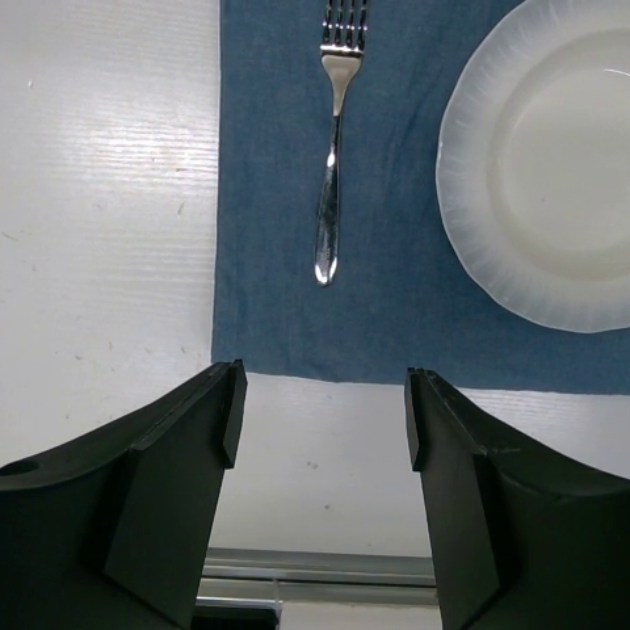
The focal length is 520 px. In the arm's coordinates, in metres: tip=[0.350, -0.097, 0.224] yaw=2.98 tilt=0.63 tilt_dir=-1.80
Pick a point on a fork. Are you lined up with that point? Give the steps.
Fork: pixel (344, 26)
Where the gripper would land if lowered straight down: (319, 267)
Offset right in the image ≈ 0.016 m
Offset up in the image ≈ 0.146 m
Image right, in the arm's axes = (cos(yaw), sin(yaw)) = (cos(2.98), sin(2.98)) = (-0.987, 0.161)
Image up, in the arm's axes = (-sin(yaw), cos(yaw)) = (-0.161, -0.987)
Move = offset right × image right + offset up × image up = 0.016 × (-0.987, 0.161) + 0.146 × (-0.161, -0.987) = (-0.039, -0.142) m
Goal = tip + move = (0.350, -0.097) + (-0.039, -0.142) = (0.311, -0.239) m
Length of the move = √((-0.039)² + (-0.142)²) = 0.147 m
Lined up (within 0.02 m)? 0.147 ≥ 0.02, so no
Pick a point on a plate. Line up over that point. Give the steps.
Plate: pixel (600, 160)
Where the gripper would land if lowered straight down: (319, 267)
Offset right in the image ≈ 0.182 m
Offset up in the image ≈ 0.071 m
Image right, in the arm's axes = (cos(yaw), sin(yaw)) = (cos(2.98), sin(2.98)) = (-0.987, 0.161)
Image up, in the arm's axes = (-sin(yaw), cos(yaw)) = (-0.161, -0.987)
Move = offset right × image right + offset up × image up = 0.182 × (-0.987, 0.161) + 0.071 × (-0.161, -0.987) = (-0.191, -0.041) m
Goal = tip + move = (0.350, -0.097) + (-0.191, -0.041) = (0.159, -0.138) m
Length of the move = √((-0.191)² + (-0.041)²) = 0.195 m
Lined up already (within 0.02 m)? 0.195 ≥ 0.02, so no
